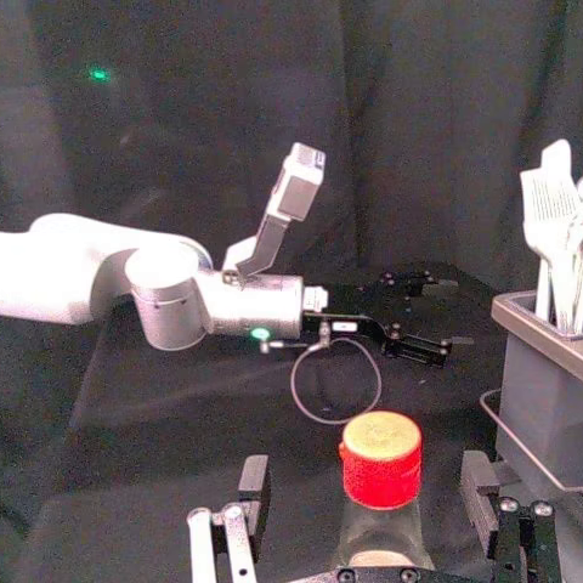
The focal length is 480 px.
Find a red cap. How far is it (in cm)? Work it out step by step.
Location: (380, 440)
Edge pixels: (380, 412), (380, 508)
Apparent span = 508 - 412 = 96 px
True span ~ 3.4 cm
Distance from the camera = focal length * true span / apparent span = 480 * 3.4 / 96 = 17.0 cm
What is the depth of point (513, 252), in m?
0.91
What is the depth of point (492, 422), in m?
0.46
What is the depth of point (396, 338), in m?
0.40
